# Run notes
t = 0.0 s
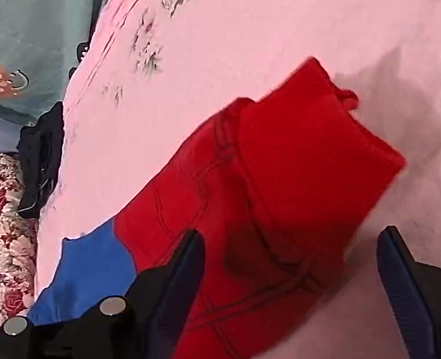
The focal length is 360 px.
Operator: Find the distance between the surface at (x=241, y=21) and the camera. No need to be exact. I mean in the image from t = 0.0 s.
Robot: Somewhere near 10 inches.
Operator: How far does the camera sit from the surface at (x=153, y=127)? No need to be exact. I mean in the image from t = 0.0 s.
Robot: Roughly 13 inches.
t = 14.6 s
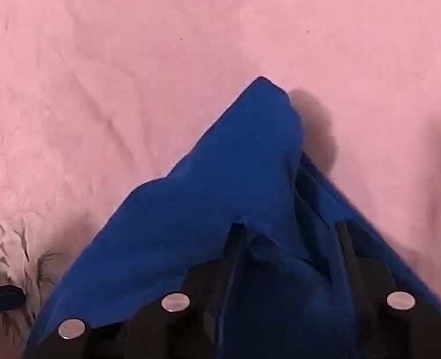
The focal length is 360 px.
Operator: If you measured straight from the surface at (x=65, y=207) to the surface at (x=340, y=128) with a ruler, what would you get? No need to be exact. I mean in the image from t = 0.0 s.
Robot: Estimated: 23 inches.
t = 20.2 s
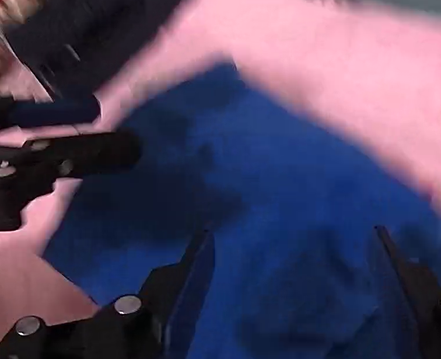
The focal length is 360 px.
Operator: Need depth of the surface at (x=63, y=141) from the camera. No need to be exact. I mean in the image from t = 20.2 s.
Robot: Depth: 6 inches.
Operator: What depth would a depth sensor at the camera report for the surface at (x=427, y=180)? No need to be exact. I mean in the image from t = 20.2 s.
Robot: I'd say 7 inches.
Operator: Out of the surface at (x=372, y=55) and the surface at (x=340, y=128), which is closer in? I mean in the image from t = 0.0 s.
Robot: The surface at (x=340, y=128) is nearer the lens.
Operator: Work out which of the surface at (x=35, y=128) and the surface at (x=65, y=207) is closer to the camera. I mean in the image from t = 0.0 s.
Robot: The surface at (x=65, y=207), it seems.
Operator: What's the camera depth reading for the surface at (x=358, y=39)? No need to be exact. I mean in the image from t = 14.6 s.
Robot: Its depth is about 5 inches.
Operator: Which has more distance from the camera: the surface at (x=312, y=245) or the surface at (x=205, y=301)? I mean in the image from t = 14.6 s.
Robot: That's the surface at (x=312, y=245).
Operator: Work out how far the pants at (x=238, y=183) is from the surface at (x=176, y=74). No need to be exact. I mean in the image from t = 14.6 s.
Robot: About 3 inches.
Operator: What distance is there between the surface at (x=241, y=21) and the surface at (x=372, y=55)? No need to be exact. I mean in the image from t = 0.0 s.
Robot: Roughly 5 inches.
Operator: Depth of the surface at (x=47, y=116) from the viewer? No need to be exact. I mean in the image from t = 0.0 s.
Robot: Close to 31 inches.
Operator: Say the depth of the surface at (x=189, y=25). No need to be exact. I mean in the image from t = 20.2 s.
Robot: Its depth is about 13 inches.
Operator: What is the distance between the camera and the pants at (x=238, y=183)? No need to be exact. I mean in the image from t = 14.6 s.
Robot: About 5 inches.
